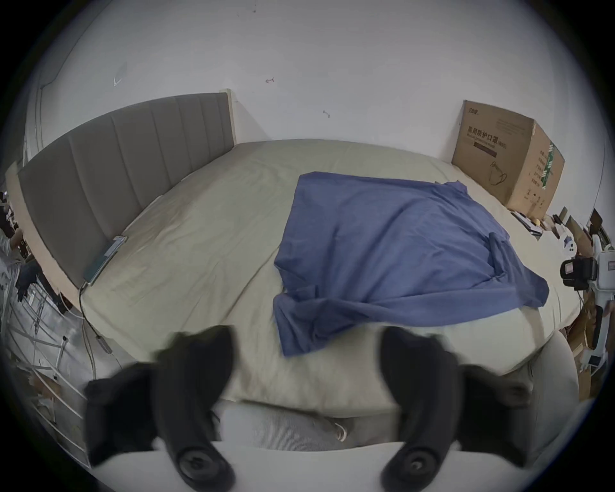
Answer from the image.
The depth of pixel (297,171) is 549 millimetres.
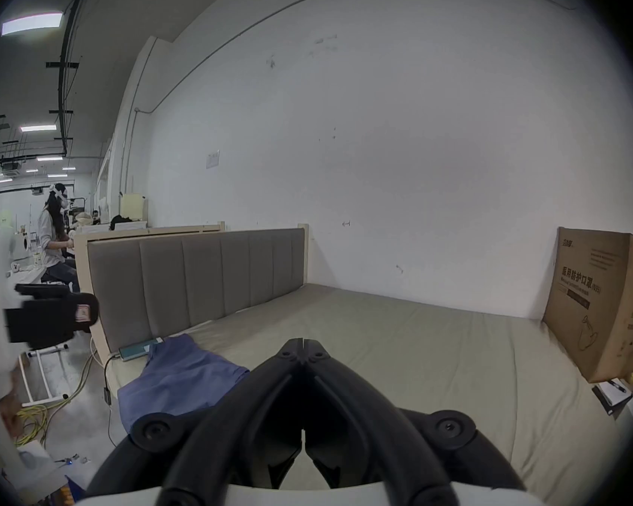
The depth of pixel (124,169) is 2641 millimetres.
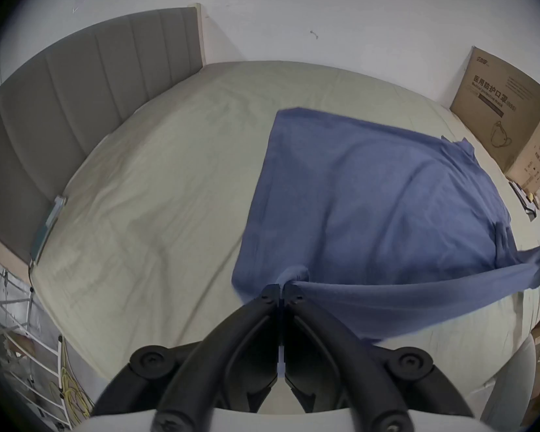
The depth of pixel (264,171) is 262 millimetres.
